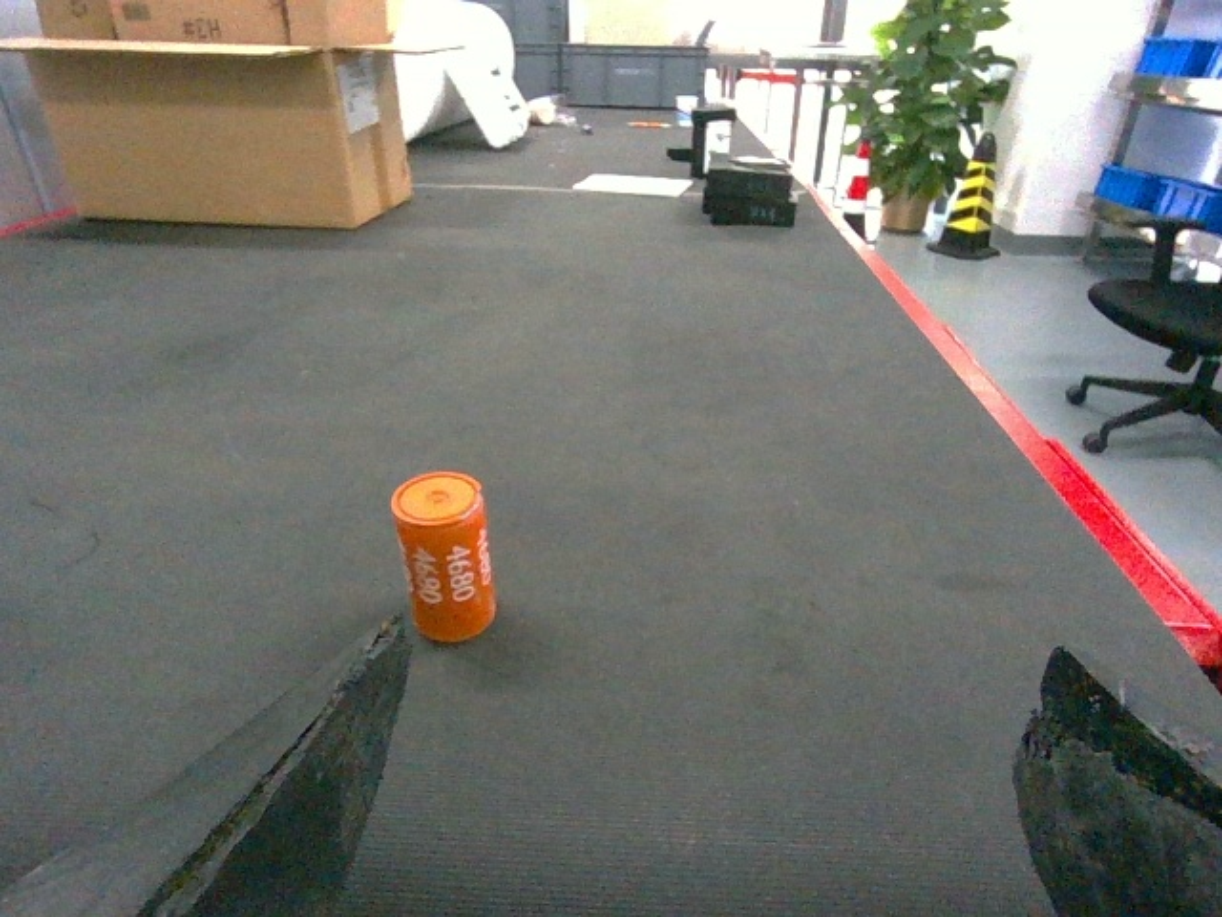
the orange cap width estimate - 41 mm
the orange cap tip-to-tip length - 91 mm
